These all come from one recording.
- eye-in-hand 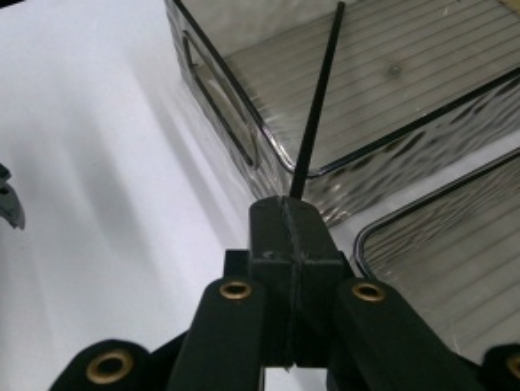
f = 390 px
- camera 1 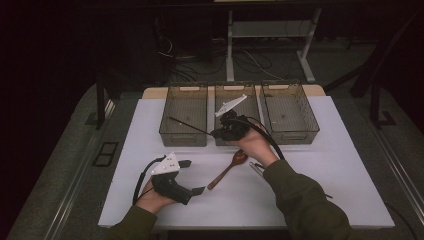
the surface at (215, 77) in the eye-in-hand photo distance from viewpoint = 185 millimetres.
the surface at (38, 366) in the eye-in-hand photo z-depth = 185 millimetres.
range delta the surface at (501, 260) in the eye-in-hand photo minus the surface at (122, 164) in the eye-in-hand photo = -37 millimetres.
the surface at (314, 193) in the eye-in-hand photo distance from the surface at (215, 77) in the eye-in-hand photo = 77 millimetres.
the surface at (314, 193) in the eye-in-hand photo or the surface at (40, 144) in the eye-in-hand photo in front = The surface at (314, 193) in the eye-in-hand photo.
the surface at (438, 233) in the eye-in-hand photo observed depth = 211 millimetres.
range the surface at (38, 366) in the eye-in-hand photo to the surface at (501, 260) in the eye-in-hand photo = 241 millimetres.
